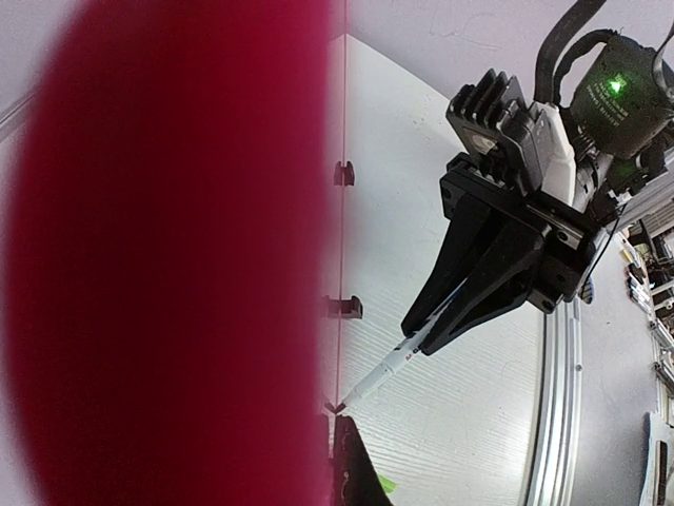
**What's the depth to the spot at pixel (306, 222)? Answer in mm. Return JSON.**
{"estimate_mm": 360}

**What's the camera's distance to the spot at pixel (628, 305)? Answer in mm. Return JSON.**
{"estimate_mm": 618}

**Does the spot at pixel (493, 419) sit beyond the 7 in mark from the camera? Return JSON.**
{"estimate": true}

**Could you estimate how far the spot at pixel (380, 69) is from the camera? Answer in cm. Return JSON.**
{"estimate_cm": 57.8}

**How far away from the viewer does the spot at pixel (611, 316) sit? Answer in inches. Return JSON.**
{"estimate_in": 21.8}

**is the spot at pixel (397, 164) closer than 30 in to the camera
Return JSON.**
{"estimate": true}

